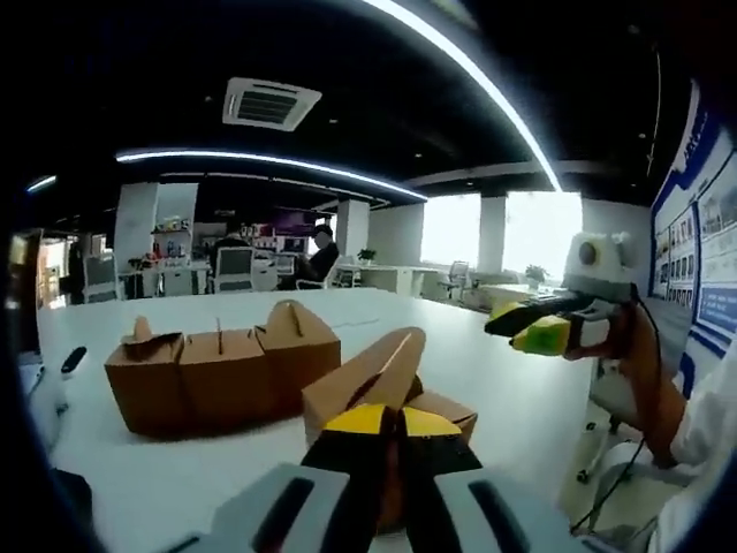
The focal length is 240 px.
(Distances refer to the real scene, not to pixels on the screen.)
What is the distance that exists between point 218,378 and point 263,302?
0.691m

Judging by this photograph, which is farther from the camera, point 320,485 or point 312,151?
point 312,151

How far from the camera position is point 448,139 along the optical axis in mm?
2878

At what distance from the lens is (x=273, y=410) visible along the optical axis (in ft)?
0.785

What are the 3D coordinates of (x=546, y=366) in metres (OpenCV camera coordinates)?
(0.335, 0.147, 0.415)

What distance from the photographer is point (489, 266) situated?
14.254 ft

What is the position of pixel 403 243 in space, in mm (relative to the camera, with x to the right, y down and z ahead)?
(386, -1202, 5440)

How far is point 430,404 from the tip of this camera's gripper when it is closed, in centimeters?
6.4

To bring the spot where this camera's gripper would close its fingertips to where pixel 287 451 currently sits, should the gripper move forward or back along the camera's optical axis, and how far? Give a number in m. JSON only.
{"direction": "forward", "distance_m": 0.066}

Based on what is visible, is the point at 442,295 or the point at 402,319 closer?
the point at 402,319

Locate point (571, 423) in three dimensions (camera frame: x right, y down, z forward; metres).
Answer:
(0.250, 0.171, 0.224)

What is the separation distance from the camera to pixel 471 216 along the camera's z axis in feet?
14.890

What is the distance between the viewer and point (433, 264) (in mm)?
5167

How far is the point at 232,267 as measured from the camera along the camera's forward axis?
86.01 inches

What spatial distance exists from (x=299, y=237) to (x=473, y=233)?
10.782ft

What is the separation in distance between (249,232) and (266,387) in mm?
6144

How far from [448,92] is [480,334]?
2524 millimetres

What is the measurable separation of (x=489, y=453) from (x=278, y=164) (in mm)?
4910

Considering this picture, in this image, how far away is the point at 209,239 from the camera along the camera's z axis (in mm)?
4583

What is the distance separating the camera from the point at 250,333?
10.40 inches

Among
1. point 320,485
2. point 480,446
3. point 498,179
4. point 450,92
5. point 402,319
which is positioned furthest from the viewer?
point 498,179

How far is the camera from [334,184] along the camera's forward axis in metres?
4.922

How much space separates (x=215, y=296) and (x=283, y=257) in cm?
281.0

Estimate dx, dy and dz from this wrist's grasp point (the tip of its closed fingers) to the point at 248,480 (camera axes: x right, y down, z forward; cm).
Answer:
(-11.7, 10.8, 1.4)

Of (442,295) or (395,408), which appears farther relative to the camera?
(442,295)

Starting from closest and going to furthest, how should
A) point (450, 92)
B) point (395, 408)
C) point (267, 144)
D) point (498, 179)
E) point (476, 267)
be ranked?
point (395, 408), point (450, 92), point (267, 144), point (498, 179), point (476, 267)

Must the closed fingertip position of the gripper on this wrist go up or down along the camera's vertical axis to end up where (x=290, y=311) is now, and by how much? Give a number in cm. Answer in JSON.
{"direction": "up", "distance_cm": 3.1}
